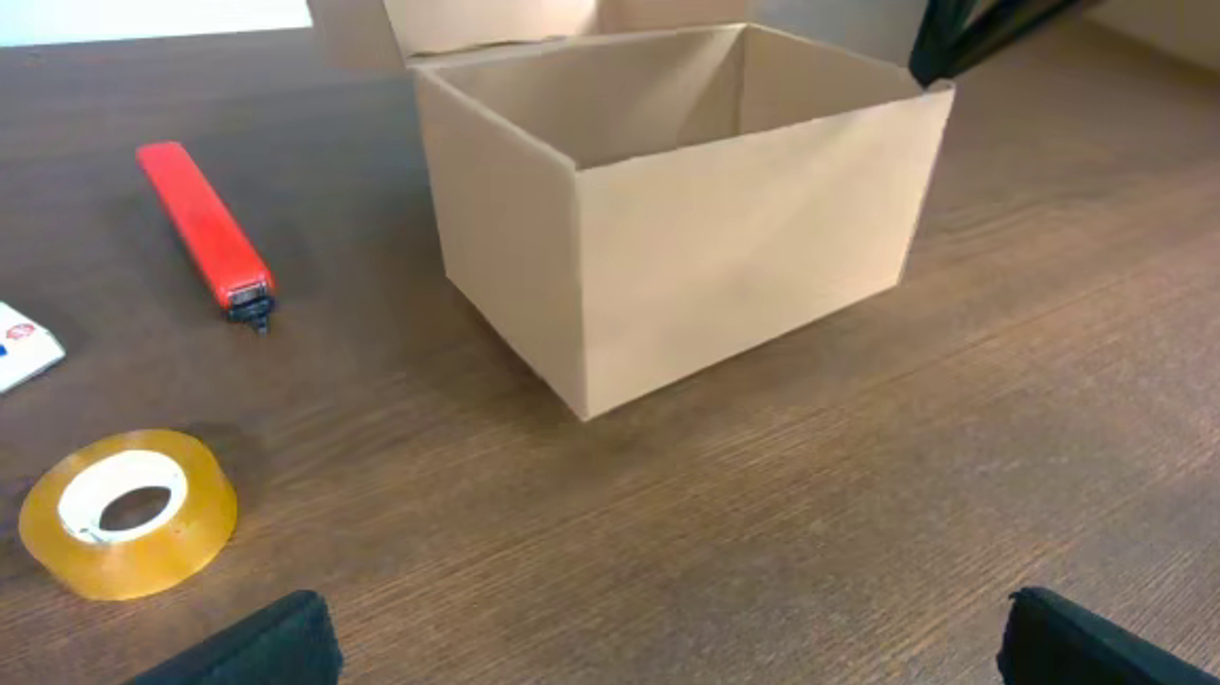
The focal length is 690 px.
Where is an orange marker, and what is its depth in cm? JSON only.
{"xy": [204, 227], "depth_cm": 29.2}
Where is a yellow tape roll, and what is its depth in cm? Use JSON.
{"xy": [127, 514], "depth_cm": 23.5}
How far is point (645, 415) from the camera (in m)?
0.300
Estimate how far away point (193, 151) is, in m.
0.389
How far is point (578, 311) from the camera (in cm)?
24.6
